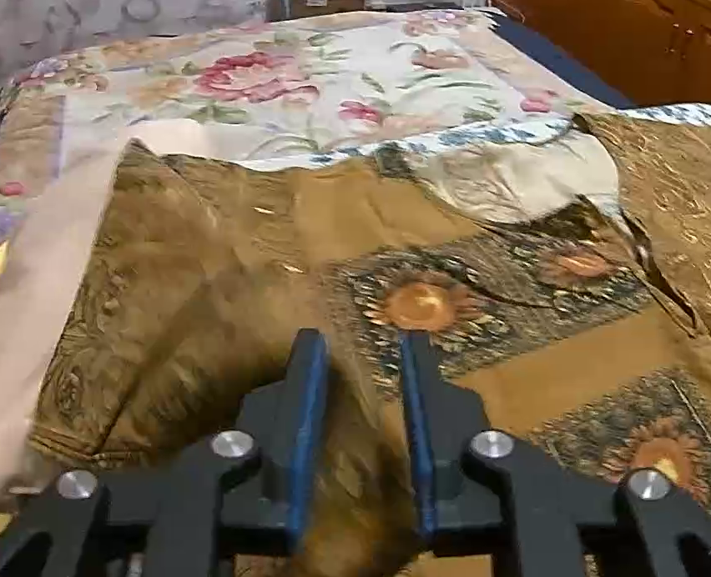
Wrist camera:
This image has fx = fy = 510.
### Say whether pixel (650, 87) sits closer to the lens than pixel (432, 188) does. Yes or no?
no

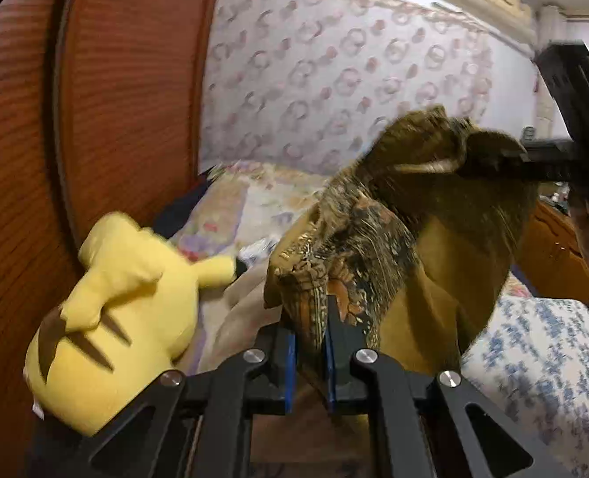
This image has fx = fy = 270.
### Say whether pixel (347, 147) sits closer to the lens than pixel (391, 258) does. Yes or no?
no

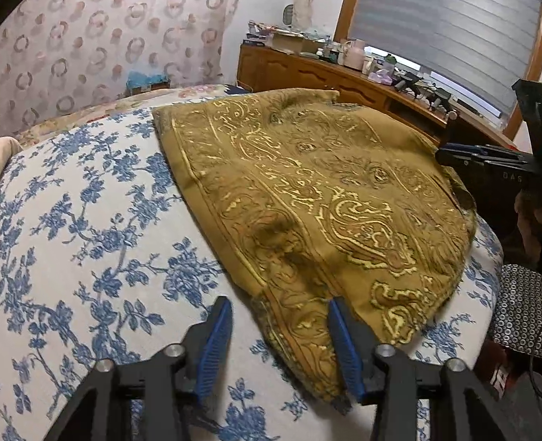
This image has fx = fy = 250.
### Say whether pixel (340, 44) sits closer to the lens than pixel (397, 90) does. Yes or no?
no

